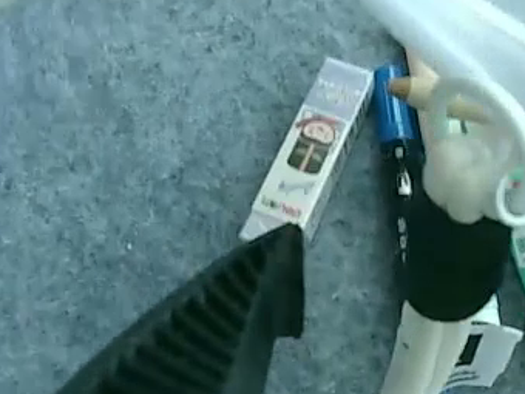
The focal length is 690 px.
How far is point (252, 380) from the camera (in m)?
0.10
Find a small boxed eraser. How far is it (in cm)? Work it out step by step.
Position in the image: (298, 183)
Edges: (281, 144), (341, 170)
Size in the image = √((341 - 281)² + (170 - 144)²) = 65 px
Real size ≈ 1.8 cm
Distance from the camera = focal length · real size / size in the image = 690 · 1.8 / 65 = 19.1 cm
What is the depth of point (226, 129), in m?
0.21
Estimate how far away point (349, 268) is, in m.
0.20
